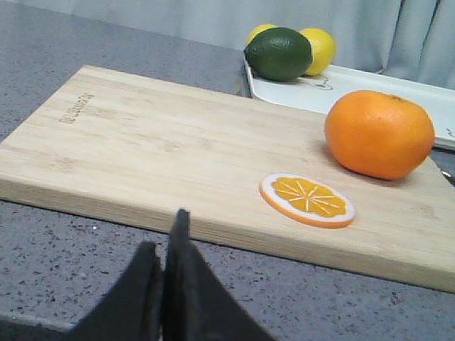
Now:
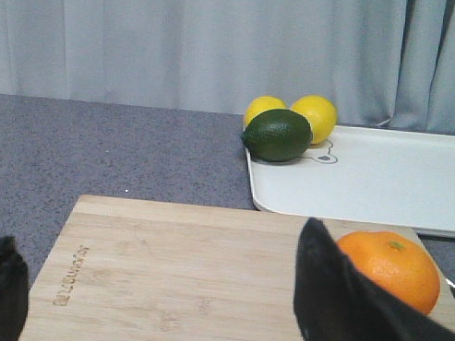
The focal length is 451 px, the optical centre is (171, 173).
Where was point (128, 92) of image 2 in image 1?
[132, 14]
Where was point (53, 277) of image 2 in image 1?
[58, 106]
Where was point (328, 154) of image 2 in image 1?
[323, 84]
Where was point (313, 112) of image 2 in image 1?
[314, 41]
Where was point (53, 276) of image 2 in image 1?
[58, 106]
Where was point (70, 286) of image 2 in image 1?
[76, 113]
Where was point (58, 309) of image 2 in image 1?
[64, 124]
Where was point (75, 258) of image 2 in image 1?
[80, 99]
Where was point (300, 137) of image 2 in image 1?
[301, 55]
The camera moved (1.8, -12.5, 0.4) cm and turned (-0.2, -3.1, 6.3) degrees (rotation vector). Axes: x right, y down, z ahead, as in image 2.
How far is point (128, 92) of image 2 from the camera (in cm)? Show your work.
Match in image 1: (132, 14)
Lens distortion: small
With the camera's turn undone = (132, 14) rotated by (0.2, 3.1, -6.3) degrees = (139, 17)
Parallax in y = 17 - 92 = -75 px
Pixels from centre = 17 - 173 = -156 px
Depth = (focal length × move down - pixels from centre × move ahead) / parallax = (451 × (-12.5) - (-156) × 0.4) / (-75) = (-5637.5 - (-62.4)) / (-75) = -5575.1 / (-75) = 74.3 cm
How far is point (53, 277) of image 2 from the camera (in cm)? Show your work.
Match in image 1: (58, 106)
Lens distortion: small
With the camera's turn undone = (58, 106) rotated by (0.2, 3.1, -6.3) degrees = (77, 117)
Parallax in y = 117 - 277 = -160 px
Pixels from centre = 117 - 173 = -56 px
Depth = (focal length × move down - pixels from centre × move ahead) / parallax = (451 × (-12.5) - (-56) × 0.4) / (-160) = (-5637.5 - (-22.4)) / (-160) = -5615.1 / (-160) = 35.1 cm
